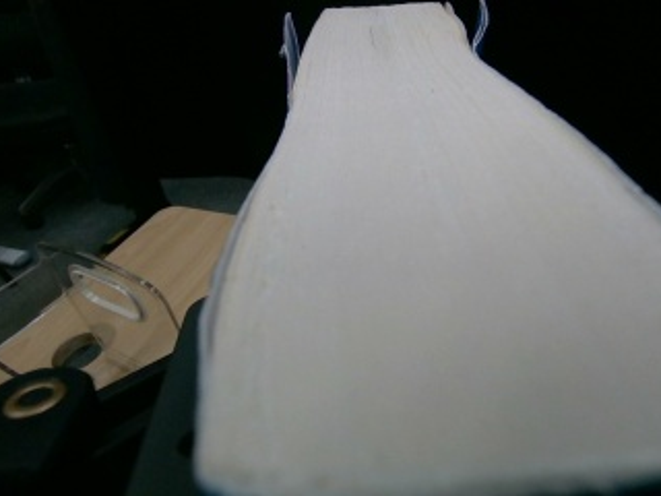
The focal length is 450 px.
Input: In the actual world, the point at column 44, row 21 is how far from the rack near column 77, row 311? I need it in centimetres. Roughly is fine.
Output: 114 cm
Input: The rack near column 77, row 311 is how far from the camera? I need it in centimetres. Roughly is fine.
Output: 39 cm
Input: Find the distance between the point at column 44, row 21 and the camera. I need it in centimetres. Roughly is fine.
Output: 119 cm
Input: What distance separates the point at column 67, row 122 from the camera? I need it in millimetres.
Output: 1668 mm
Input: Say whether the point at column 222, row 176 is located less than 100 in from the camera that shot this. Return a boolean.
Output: True
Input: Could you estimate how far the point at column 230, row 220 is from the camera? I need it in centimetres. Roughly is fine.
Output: 61 cm
